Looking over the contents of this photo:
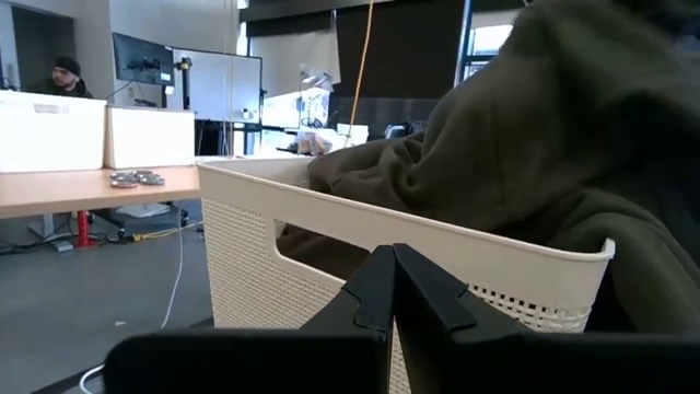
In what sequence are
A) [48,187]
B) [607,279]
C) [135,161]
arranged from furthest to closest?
[135,161] → [48,187] → [607,279]

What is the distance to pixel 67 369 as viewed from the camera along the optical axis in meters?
1.314

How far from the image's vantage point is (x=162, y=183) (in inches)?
41.24

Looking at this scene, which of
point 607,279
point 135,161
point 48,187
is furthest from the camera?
point 135,161

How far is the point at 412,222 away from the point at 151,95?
3.353m

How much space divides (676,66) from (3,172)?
135.5 cm

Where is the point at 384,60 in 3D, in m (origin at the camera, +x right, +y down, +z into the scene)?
(0.309, -1.380, 3.491)

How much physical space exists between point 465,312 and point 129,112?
1.411 metres

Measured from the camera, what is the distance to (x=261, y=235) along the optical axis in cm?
23.0

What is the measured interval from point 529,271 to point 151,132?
141.4 cm

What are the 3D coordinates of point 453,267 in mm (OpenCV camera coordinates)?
(41, 28, 147)

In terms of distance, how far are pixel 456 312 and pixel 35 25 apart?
5.167 m

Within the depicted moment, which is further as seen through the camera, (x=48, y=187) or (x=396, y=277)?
(x=48, y=187)

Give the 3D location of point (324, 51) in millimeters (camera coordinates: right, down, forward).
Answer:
(-317, -1621, 3858)

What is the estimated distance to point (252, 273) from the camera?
9.50 inches

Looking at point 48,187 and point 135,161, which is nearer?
point 48,187

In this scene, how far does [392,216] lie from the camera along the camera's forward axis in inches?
6.49

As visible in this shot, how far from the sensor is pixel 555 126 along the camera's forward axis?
17.6cm

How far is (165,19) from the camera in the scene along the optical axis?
3636 millimetres

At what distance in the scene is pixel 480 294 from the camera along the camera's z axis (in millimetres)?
143

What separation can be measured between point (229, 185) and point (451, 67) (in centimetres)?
337.9

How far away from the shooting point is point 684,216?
0.162 m

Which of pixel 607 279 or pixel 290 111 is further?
pixel 290 111
